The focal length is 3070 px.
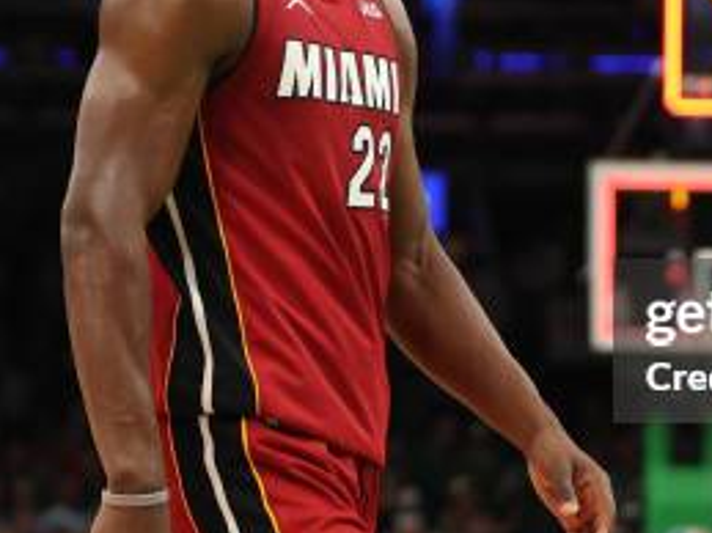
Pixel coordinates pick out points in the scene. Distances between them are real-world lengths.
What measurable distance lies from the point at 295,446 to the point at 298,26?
668mm

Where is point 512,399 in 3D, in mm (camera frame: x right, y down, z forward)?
(280, 238, 5490)

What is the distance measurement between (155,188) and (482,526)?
18.0 metres

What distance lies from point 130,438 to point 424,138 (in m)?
25.1

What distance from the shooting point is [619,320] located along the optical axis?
9.45 m

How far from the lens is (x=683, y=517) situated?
19.5 meters

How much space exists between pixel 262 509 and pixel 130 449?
321 millimetres

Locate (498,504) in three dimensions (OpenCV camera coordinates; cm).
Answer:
(112, 187, 2415)

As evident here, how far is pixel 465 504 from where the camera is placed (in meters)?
23.4

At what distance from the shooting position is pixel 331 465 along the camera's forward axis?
4816mm

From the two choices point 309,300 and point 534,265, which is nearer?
point 309,300

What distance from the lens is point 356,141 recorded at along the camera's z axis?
5.00m

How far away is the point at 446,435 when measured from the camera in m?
25.6

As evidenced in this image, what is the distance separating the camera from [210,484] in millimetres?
4737

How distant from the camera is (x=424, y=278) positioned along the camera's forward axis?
543 cm

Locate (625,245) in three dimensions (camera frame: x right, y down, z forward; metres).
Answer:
(1.41, -0.11, 15.98)

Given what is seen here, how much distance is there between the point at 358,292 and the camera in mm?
5027

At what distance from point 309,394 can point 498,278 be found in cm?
2493

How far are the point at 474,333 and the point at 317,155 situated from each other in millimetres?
691

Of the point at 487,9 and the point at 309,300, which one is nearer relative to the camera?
the point at 309,300
